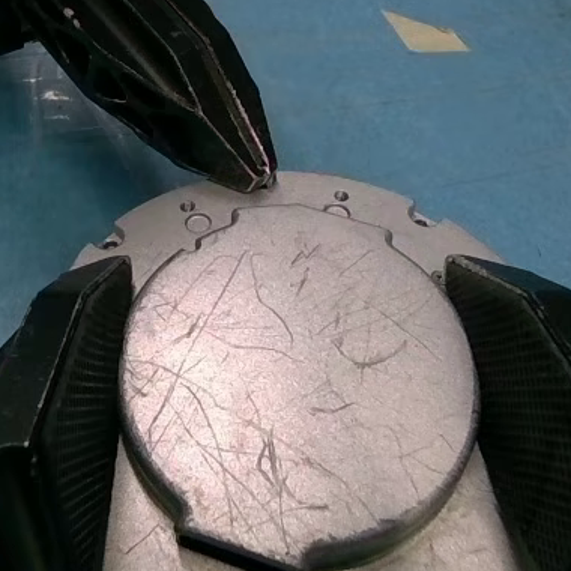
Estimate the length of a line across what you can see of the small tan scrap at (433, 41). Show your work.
Actual size ≈ 3.0 cm
Endpoints: (392, 28), (465, 51)
Apparent size = √((465 - 392)² + (51 - 28)²) = 77 px
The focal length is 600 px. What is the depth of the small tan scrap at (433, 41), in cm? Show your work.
Distance = focal length · actual size / apparent size = 600 · 3.0 / 77 = 23.4 cm
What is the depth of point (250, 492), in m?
0.07
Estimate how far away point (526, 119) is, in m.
0.21
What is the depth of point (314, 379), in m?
0.08
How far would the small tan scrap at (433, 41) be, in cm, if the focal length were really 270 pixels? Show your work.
Distance = focal length · actual size / apparent size = 270 · 3.0 / 77 = 10.5 cm
